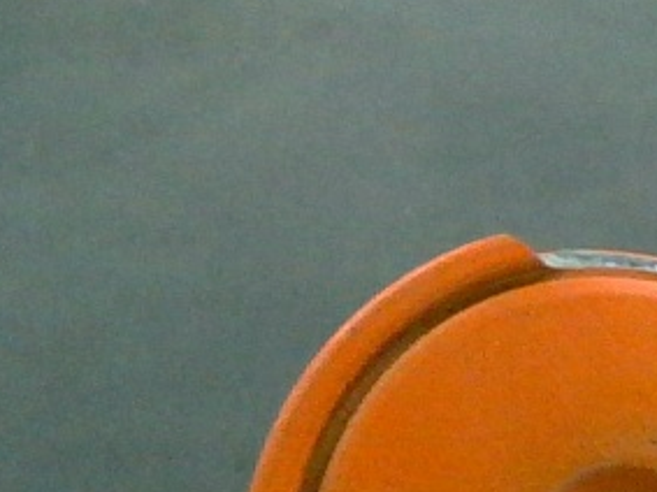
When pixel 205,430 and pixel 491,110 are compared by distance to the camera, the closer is pixel 205,430.
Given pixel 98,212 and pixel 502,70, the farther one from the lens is pixel 502,70.
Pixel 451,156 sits 70.0 centimeters from the camera.
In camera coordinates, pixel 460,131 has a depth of 74.4 centimeters.
